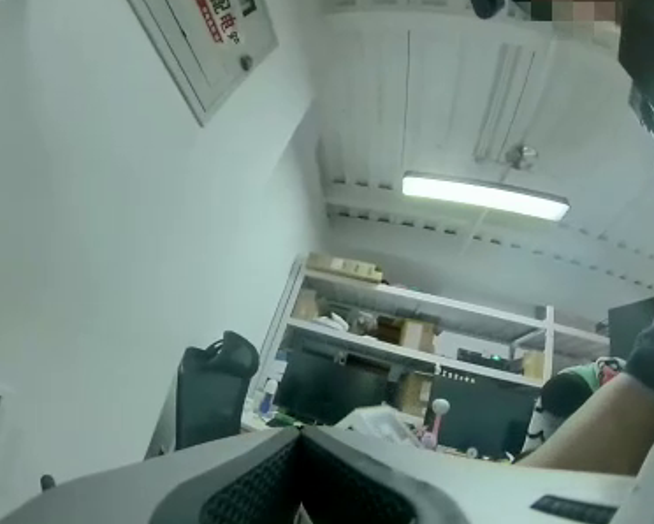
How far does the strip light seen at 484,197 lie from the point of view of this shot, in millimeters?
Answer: About 1697mm
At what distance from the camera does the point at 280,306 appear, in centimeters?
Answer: About 199.9cm
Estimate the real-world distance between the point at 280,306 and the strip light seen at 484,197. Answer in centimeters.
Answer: About 166.8cm
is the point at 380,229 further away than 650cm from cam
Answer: No
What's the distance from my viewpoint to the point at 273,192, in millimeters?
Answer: About 1600mm
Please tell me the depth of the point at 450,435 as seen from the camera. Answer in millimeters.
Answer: About 1105mm
